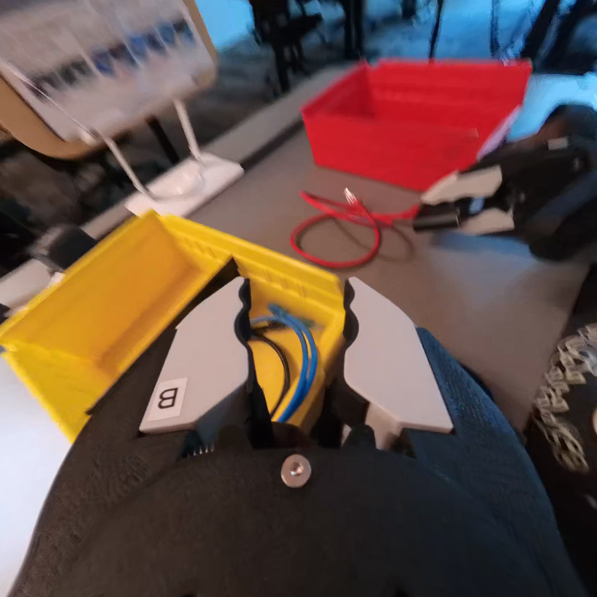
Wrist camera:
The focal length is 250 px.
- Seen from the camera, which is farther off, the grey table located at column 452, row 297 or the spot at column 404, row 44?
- The spot at column 404, row 44, I'd say.
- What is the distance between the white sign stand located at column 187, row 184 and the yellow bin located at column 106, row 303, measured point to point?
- About 33.0 centimetres, straight-line.
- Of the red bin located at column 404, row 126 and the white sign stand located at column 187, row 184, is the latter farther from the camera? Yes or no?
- yes
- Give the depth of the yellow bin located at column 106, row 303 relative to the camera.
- Approximately 32.2 centimetres.
